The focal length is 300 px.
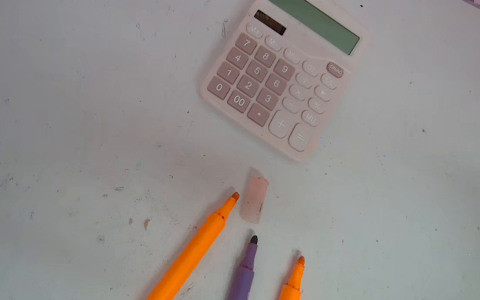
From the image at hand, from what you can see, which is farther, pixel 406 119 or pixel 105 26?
pixel 406 119

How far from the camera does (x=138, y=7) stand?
0.962 feet

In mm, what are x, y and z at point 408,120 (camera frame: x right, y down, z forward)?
(186, -30, 340)

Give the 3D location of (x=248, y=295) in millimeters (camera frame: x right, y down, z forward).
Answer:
(6, 106, 229)

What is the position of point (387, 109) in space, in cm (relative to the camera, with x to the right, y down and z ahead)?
(16.2, -4.1, 33.7)

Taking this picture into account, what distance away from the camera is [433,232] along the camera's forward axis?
11.95 inches

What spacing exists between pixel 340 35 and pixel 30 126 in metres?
0.29

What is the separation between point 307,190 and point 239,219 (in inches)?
2.85

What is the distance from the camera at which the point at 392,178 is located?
0.31m

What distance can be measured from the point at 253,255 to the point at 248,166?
0.07m

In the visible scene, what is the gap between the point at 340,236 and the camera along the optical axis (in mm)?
276

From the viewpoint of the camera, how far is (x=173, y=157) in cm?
25.6

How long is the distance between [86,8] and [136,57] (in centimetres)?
6.7

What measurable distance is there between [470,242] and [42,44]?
44.9 cm

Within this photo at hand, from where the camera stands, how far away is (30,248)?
8.14 inches

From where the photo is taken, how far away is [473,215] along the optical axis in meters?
0.32

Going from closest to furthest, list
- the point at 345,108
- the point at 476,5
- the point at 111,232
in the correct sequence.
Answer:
1. the point at 111,232
2. the point at 345,108
3. the point at 476,5

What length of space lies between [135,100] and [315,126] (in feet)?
0.55

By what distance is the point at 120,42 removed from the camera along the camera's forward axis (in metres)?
0.28

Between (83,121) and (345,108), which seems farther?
(345,108)

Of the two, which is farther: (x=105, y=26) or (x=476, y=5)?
(x=476, y=5)

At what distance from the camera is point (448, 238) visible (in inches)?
12.04

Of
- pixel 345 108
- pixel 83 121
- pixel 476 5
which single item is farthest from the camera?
pixel 476 5
